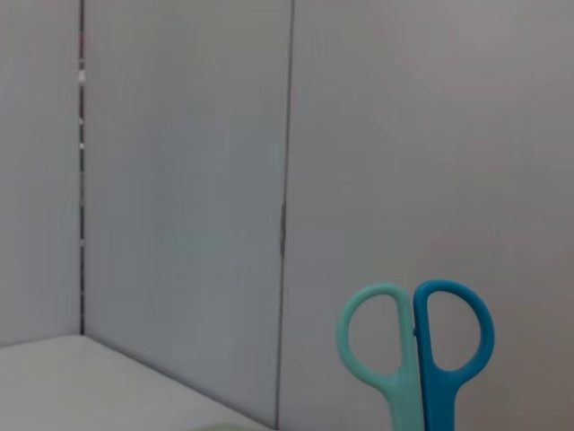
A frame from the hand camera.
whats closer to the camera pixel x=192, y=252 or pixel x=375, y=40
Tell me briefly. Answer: The closer one is pixel x=375, y=40.
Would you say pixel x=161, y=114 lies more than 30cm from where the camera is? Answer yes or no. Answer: yes
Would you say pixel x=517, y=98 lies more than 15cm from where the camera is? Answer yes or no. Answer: yes
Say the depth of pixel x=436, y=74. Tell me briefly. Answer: 39.0cm or so.
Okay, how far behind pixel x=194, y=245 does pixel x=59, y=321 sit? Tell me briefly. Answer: Pixel x=59, y=321 is 16.6cm farther back.
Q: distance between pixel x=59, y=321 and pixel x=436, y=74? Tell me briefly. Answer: That's roughly 62.0cm.
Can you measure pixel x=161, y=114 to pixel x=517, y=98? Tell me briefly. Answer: My estimate is 40.1cm.
